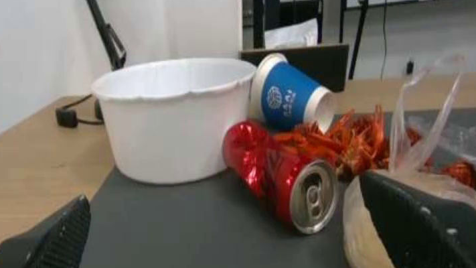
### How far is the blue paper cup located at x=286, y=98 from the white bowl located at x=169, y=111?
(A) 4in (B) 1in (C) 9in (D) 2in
(C)

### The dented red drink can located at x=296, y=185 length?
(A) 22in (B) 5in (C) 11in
(B)

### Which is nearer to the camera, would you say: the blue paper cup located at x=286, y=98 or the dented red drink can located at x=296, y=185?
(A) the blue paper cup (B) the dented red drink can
(B)

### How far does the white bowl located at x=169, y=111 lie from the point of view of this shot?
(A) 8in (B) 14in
(B)

